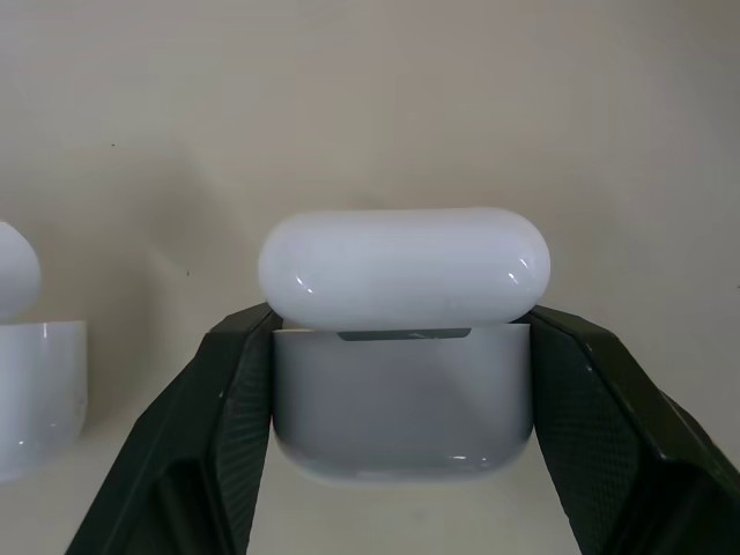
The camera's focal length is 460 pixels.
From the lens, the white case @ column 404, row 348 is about 8.1 cm away.
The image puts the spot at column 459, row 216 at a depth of 7.6 cm.
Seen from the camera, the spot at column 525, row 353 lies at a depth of 8.6 cm.
